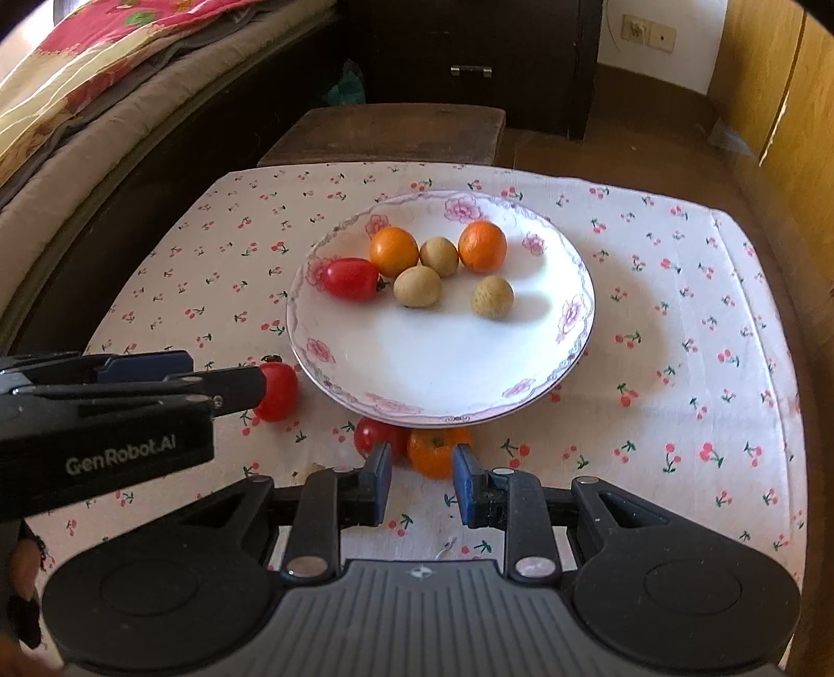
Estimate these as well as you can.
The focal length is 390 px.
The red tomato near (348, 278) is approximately 3.5 cm in width.
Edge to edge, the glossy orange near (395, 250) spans 3.1 cm.
